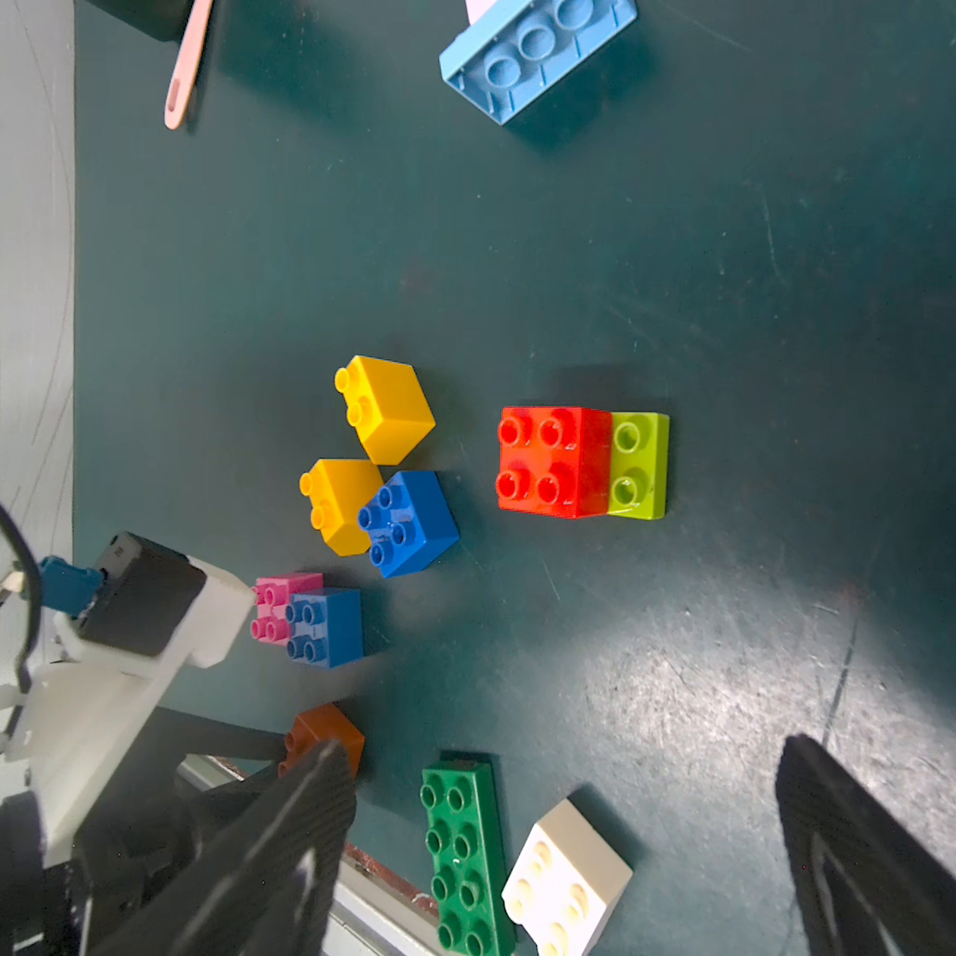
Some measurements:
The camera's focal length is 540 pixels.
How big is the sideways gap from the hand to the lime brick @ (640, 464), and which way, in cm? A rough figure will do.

It's 3 centimeters to the right.

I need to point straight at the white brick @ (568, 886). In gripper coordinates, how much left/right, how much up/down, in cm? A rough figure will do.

Go 1 centimeter to the right and 10 centimeters down.

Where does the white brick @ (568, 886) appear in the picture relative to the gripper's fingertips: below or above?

The white brick @ (568, 886) appears below the gripper's fingertips in the picture.

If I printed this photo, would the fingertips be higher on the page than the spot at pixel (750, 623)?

No.

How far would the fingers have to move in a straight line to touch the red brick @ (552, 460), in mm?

Around 98 millimeters to the red brick @ (552, 460).

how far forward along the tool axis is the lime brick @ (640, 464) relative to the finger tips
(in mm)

95 millimeters more.

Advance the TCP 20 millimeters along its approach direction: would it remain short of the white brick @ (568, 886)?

Yes

